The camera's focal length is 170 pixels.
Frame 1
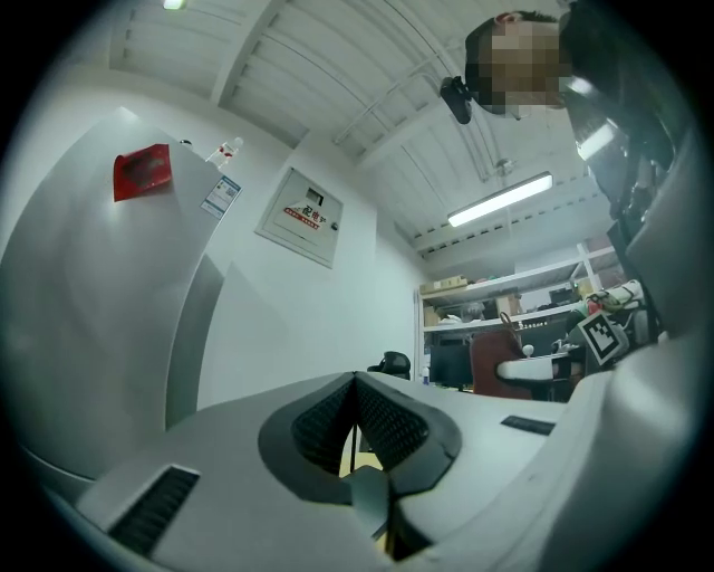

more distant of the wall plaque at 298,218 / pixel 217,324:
the wall plaque at 298,218
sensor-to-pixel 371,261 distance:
1336 mm
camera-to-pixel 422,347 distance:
1932 mm
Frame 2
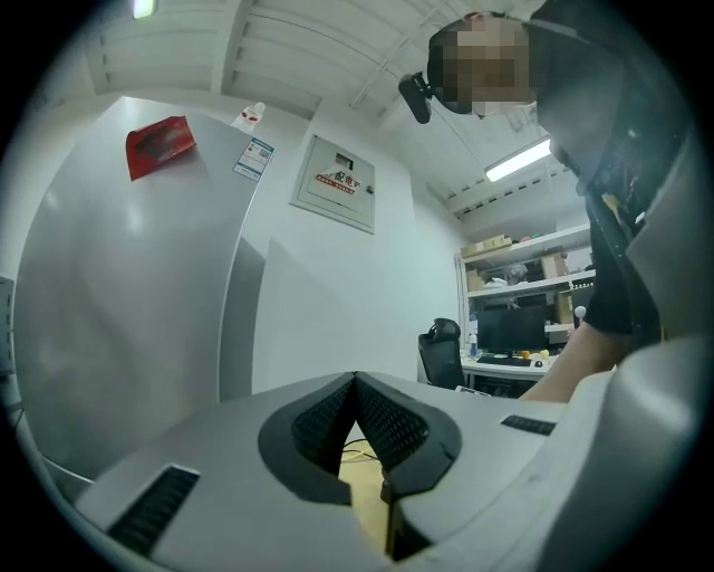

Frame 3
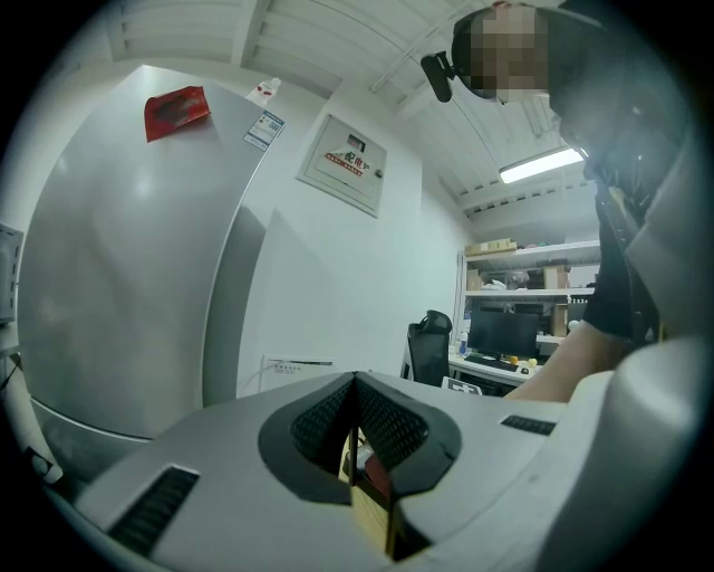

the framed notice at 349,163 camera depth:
818 mm
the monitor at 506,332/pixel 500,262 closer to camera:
the monitor at 506,332
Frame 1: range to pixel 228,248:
633 mm
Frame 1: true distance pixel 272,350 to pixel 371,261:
964 mm
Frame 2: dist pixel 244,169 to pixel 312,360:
676 mm
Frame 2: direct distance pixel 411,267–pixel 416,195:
1172 mm
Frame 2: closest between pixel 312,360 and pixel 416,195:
pixel 312,360
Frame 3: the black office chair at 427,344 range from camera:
1118 mm
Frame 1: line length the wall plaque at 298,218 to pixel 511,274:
3622 mm
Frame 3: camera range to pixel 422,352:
1067 mm
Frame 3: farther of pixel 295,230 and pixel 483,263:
pixel 483,263
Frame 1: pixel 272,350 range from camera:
678 mm
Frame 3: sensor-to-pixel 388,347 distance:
951 mm
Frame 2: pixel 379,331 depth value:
855 mm
